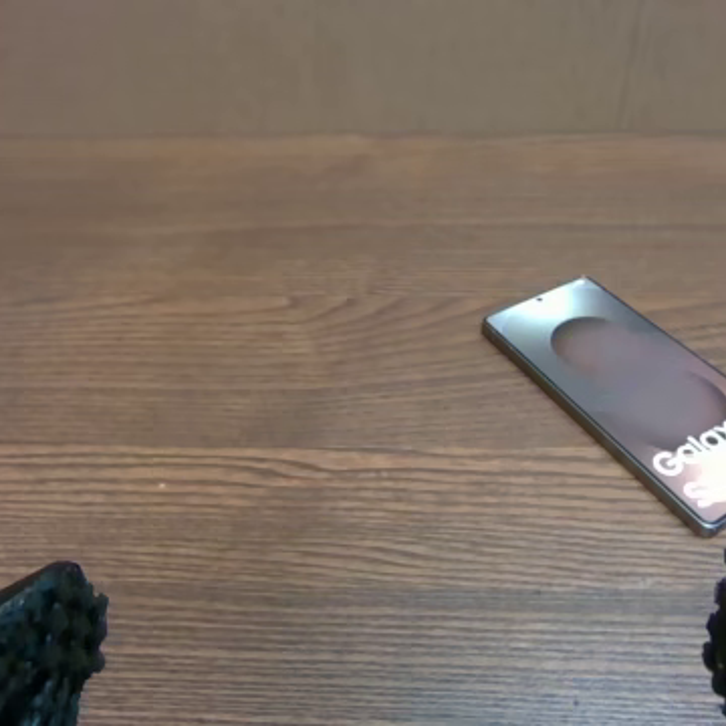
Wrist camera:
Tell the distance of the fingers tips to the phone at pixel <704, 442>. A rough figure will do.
roughly 0.24 m

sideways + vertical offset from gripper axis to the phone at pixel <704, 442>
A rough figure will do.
right: 0.13 m, down: 0.09 m

